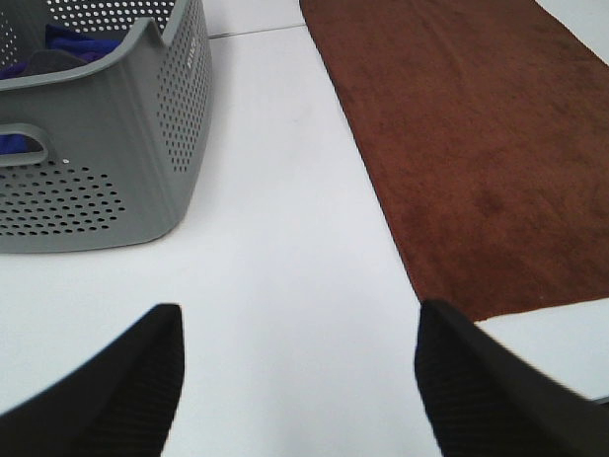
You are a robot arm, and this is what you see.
**Roughly how far is the surface at (209, 65) from the surface at (357, 447) in the actual scene? (Unit: centimetres) Round it. Leave out the unit.**
42

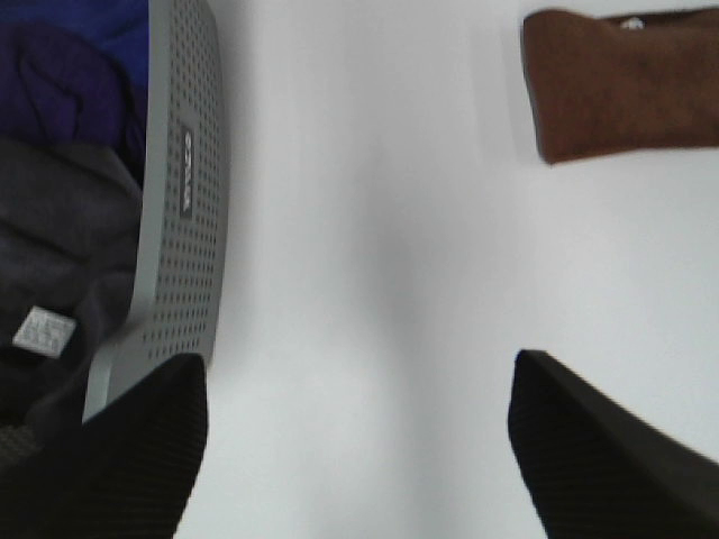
**Roughly how far is the surface at (518, 447) from the surface at (198, 110) in the actual scene? (Unit: centimetres) Round it. Leave out the unit.**
29

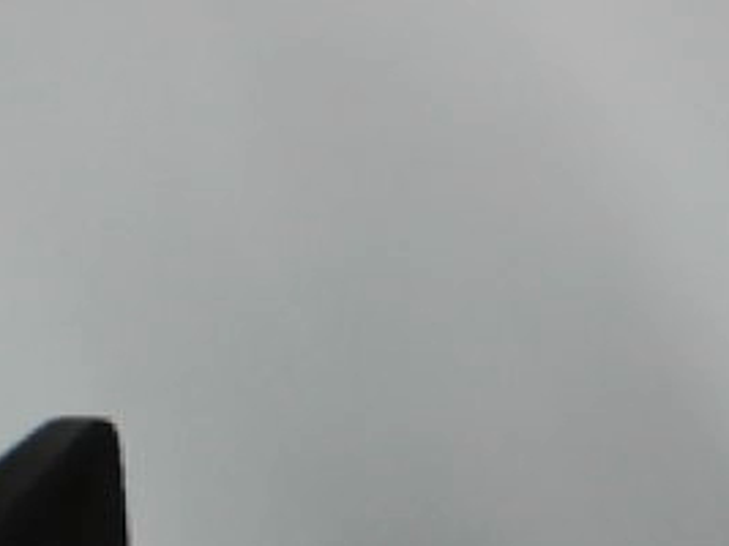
**Roughly how far is the surface at (558, 369) from the surface at (28, 372) in the actual scene? (Unit: centimetres) Round it. Leave out the unit.**
14

